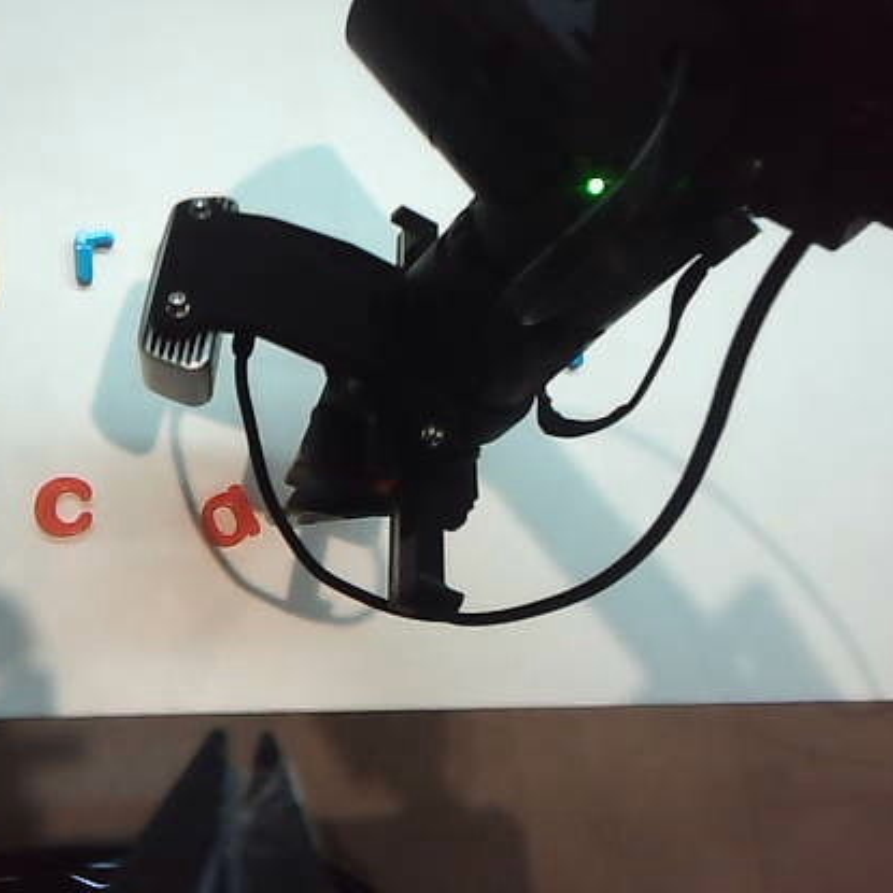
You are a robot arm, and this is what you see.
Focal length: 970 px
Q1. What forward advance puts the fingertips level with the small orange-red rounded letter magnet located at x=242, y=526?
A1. 266mm

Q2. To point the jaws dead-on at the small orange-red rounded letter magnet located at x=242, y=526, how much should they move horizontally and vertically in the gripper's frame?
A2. left 33mm, down 175mm

